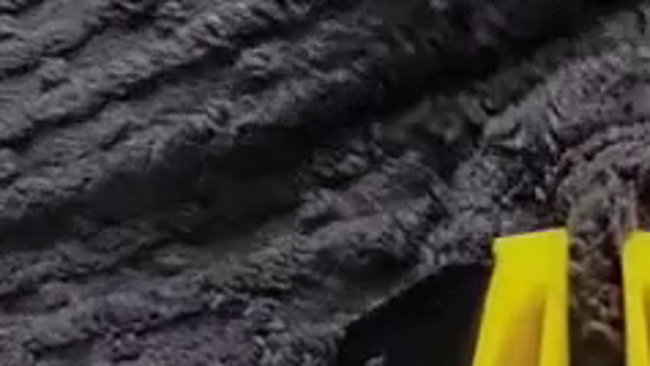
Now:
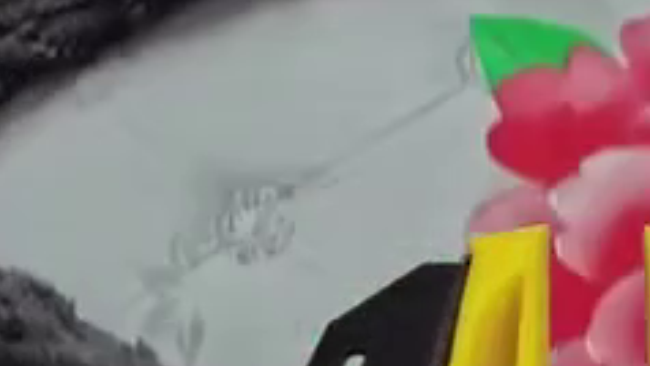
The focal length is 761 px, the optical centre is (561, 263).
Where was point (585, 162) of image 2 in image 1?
out of view
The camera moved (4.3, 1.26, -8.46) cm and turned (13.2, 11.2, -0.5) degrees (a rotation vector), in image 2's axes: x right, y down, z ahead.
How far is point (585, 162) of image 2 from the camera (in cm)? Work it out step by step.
Match in image 1: out of view, so can't triangulate
Estimated depth ≈ 30.8 cm
